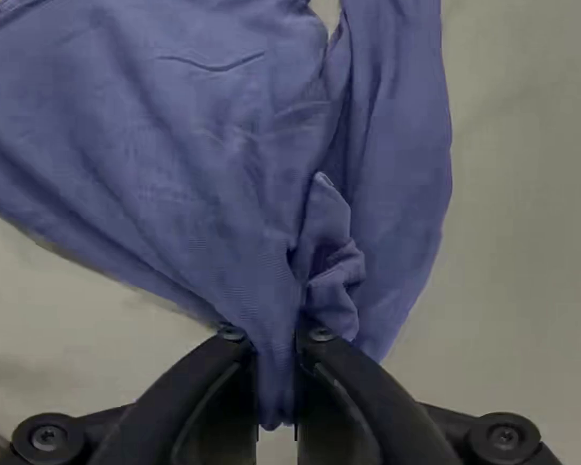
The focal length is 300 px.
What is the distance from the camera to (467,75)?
17.6 centimetres

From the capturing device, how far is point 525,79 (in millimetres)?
176

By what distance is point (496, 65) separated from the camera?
17.6cm

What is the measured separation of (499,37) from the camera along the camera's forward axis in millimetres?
185
